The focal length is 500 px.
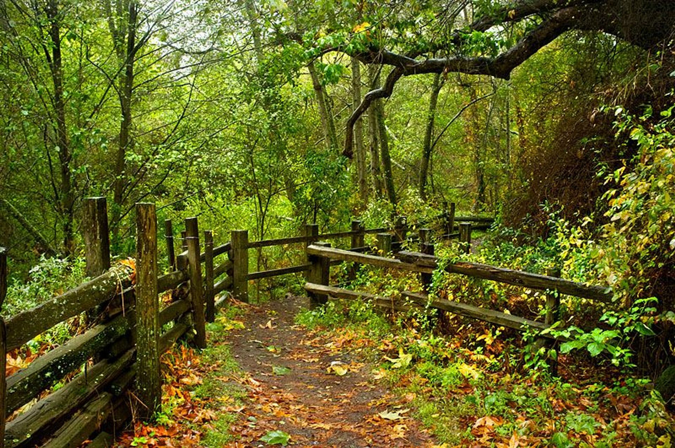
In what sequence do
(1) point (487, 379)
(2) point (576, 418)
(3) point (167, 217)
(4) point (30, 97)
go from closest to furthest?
(2) point (576, 418) → (1) point (487, 379) → (4) point (30, 97) → (3) point (167, 217)

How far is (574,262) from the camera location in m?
5.83

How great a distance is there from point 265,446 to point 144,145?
778cm

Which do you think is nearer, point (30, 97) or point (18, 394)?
point (18, 394)

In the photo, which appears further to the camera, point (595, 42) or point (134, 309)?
point (595, 42)

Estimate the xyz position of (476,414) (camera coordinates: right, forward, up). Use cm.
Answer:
(137, 495, -188)

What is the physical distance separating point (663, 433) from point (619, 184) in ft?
17.6

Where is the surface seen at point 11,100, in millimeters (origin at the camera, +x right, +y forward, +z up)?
(-5807, 8906, 2198)

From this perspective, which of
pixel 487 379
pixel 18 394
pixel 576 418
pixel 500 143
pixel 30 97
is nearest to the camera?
pixel 18 394

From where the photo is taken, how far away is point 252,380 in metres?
6.22

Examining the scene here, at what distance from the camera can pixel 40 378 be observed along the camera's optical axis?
3332 mm

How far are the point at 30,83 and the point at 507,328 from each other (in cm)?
906

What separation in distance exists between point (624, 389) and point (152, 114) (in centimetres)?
1119

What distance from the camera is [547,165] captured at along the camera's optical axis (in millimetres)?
10266

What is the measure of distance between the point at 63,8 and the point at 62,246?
4.63 metres

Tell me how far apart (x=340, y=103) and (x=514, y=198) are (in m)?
12.3

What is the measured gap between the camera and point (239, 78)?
1164 centimetres

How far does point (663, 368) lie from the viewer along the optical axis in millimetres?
5105

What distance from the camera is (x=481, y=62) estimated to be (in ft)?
32.3

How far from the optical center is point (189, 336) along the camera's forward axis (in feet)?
22.0

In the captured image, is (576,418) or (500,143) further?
(500,143)

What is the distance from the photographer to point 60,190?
10266mm

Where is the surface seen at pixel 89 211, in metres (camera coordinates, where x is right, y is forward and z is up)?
(-2.08, 4.20, 0.10)
